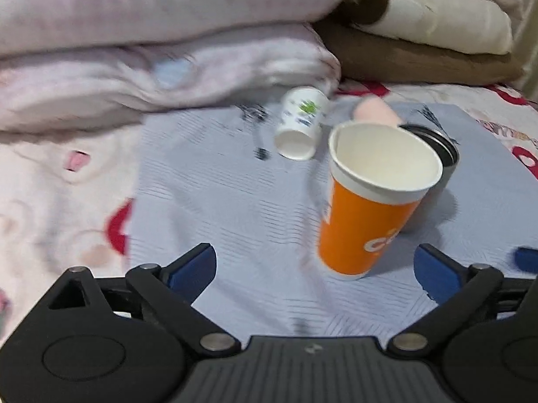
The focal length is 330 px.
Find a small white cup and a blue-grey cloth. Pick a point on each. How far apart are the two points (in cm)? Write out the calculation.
Small white cup: pixel (296, 140), depth: about 39.8 cm
Blue-grey cloth: pixel (215, 182), depth: about 37.1 cm
Difference in the image plane: about 10.6 cm
Depth difference = 39.8 - 37.1 = 2.7 cm
Distance = sqrt(difference in the image plane^2 + depth difference^2) = sqrt(10.6^2 + 2.7^2) = 10.9 cm
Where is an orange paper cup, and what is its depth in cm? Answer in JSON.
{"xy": [384, 170], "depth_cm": 26.8}
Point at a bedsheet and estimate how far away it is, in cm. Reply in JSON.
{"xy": [42, 205], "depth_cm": 27.2}
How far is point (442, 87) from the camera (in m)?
0.732
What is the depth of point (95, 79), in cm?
35.7
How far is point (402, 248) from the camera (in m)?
0.337
